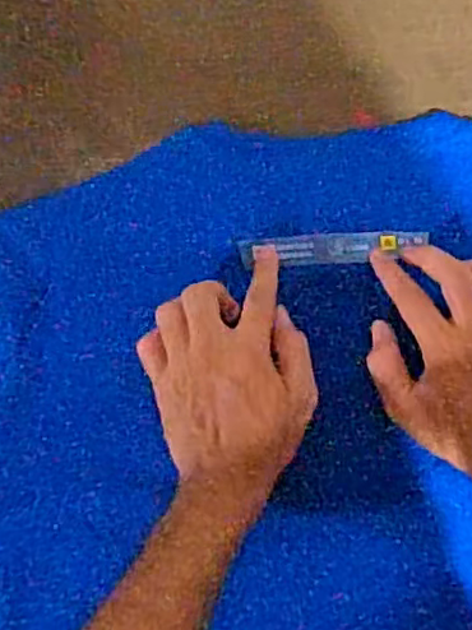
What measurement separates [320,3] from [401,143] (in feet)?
0.400

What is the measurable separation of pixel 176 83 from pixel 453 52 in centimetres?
20.7

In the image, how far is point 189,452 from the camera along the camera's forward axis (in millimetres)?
499

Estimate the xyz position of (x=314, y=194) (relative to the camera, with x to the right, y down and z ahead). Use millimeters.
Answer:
(58, -88, 546)

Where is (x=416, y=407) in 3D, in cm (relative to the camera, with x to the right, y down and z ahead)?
(11.8, 5.9, 49.6)

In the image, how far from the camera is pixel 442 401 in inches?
19.24

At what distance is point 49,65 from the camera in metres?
0.555

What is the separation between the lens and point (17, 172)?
0.556 metres

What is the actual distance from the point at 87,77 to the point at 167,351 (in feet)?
0.710

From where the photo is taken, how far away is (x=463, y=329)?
1.590 feet

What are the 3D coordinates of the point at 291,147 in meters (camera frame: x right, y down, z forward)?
(0.041, -0.124, 0.549)

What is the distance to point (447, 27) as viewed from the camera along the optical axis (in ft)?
1.756

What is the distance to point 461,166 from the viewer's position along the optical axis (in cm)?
53.7

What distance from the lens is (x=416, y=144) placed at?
0.541 m

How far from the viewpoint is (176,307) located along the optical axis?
505 millimetres

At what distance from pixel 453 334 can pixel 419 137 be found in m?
0.153

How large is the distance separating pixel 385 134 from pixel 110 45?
8.52 inches

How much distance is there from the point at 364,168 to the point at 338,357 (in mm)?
138
